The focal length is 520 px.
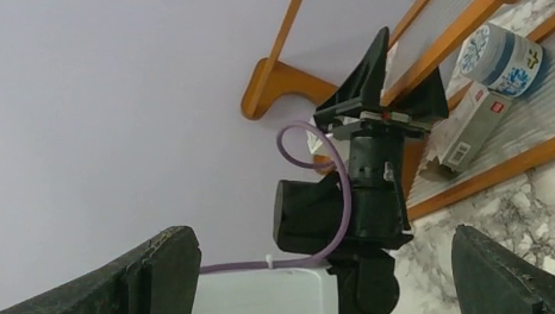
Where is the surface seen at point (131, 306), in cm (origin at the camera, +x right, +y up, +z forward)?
(-2.9, -3.0, 10.6)

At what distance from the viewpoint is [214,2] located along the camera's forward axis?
0.831m

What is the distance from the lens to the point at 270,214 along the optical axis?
2.713 feet

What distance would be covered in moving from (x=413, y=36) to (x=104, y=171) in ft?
1.664

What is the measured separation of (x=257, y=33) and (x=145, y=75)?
0.602 feet

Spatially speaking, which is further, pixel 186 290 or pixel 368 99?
pixel 368 99

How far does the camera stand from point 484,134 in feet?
1.954

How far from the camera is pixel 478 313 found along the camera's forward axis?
0.377ft

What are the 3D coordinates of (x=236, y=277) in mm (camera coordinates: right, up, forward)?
(-36, -111, 481)

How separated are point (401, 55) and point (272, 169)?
0.353 m

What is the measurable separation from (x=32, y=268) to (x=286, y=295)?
1.540ft

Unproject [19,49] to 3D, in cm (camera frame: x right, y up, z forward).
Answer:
(-36.8, 15.5, 79.6)

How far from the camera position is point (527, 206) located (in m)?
0.491

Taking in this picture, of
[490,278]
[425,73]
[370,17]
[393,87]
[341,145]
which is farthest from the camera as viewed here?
[370,17]

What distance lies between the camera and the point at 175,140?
81.6cm

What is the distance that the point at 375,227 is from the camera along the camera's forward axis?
487mm

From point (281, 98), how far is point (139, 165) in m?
0.240

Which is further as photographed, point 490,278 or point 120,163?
point 120,163

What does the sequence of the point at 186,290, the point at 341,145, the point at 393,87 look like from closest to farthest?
the point at 186,290, the point at 393,87, the point at 341,145

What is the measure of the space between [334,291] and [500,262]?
399 millimetres

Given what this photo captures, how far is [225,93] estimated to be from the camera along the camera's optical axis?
0.827 m

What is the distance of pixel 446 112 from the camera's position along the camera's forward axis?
49.5cm

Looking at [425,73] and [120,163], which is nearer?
[425,73]
